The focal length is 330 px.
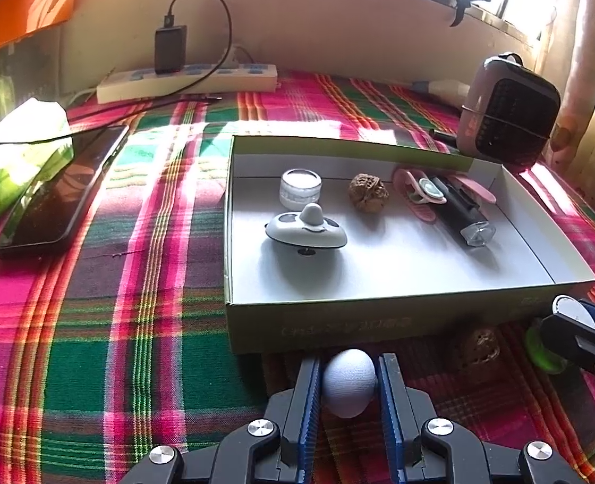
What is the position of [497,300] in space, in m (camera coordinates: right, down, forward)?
(0.099, 0.027, 0.139)

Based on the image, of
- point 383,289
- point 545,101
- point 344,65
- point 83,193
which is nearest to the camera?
point 383,289

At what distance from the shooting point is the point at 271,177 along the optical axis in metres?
0.241

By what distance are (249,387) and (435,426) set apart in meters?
0.084

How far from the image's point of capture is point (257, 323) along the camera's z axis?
122 mm

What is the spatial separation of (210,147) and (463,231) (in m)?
0.218

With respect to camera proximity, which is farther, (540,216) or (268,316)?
(540,216)

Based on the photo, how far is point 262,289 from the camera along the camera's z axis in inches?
6.47

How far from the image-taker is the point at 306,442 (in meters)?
0.070

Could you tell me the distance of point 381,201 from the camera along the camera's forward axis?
0.211m

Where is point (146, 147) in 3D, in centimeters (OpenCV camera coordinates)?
(-13.9, -8.8, 26.9)

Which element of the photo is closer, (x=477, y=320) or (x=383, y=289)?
(x=477, y=320)

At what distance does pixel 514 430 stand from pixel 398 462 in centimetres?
10.7

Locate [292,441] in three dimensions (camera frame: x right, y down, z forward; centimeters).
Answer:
(-0.3, 4.8, 6.9)

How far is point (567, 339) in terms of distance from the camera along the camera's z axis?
10.6cm

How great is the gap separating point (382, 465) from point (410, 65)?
0.623 m

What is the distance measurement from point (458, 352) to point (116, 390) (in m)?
0.155

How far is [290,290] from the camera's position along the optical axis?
0.167 metres

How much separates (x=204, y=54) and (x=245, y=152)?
364 millimetres

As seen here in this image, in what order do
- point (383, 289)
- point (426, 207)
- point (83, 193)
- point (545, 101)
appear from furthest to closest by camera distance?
point (545, 101) → point (426, 207) → point (83, 193) → point (383, 289)

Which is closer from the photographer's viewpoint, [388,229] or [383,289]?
[383,289]

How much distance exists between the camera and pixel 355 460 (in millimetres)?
108

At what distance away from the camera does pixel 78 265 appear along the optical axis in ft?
0.546
